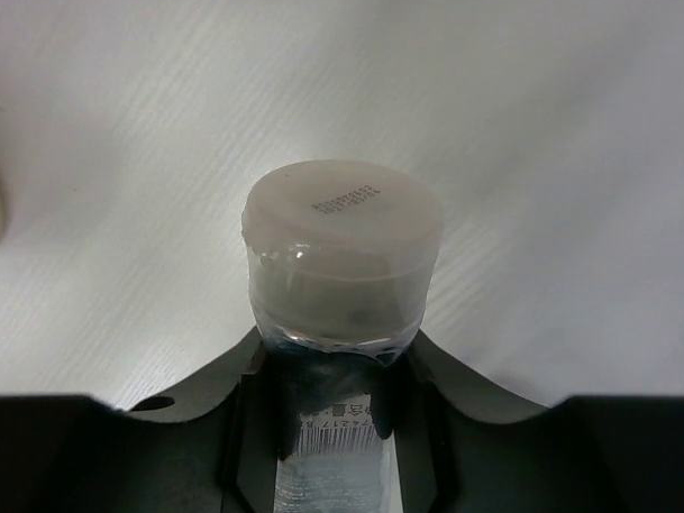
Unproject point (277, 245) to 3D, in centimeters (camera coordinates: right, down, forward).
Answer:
(-1.4, -0.2, 9.4)

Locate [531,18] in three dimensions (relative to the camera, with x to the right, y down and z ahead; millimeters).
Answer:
(77, -96, 177)

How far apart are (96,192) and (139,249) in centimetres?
3.5

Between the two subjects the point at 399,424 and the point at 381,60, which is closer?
the point at 399,424

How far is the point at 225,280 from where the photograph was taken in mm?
231

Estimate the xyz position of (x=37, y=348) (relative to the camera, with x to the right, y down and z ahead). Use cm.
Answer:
(-18.1, 5.5, 25.7)

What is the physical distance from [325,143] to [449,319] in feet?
0.36

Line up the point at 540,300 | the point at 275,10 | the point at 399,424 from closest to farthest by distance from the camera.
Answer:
the point at 399,424
the point at 275,10
the point at 540,300

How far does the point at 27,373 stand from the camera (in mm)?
265

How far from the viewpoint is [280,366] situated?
10.7 centimetres

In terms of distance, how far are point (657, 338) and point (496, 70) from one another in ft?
0.54

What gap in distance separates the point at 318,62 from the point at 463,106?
65mm

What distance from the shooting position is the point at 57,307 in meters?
0.24

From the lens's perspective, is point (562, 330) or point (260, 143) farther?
point (562, 330)

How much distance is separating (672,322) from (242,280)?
8.79 inches

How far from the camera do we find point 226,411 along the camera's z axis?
0.228 feet

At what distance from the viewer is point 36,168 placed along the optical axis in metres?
0.21

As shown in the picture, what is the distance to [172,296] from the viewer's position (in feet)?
0.78

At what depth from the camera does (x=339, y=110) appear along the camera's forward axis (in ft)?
0.64

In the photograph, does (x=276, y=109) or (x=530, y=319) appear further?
(x=530, y=319)

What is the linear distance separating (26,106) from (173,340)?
0.14 metres

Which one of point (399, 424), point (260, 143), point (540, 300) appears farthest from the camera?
point (540, 300)

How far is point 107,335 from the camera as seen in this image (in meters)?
0.25
